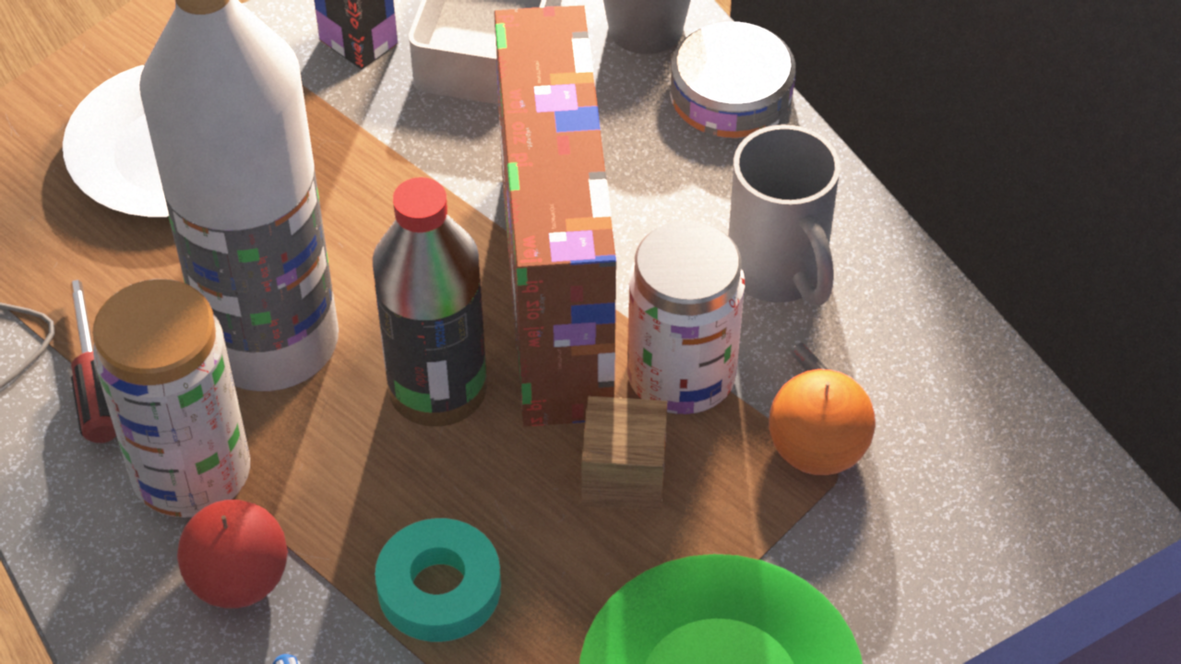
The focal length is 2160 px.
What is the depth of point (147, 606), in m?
1.254
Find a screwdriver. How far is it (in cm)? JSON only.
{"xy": [88, 380], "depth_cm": 132.1}
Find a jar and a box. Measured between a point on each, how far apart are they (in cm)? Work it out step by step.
Jar: at (171, 396), depth ≈ 118.7 cm
Box: at (555, 213), depth ≈ 123.0 cm
Offset across the image ≈ 23.5 cm
Depth offset = 123.0 - 118.7 = 4.3 cm
Distance = sqrt(offset across the image^2 + depth offset^2) = sqrt(23.5^2 + 4.3^2) = 23.9 cm
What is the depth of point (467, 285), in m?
1.239
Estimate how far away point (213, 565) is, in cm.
121.2
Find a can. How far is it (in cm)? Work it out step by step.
Pixel: (732, 79)
Edges: (671, 80), (793, 80)
Apparent span = 793 - 671 = 122 px
Real span ≈ 8.3 cm
Distance = focal length * real span / apparent span = 2160 * 8.3 / 122 = 147.0 cm
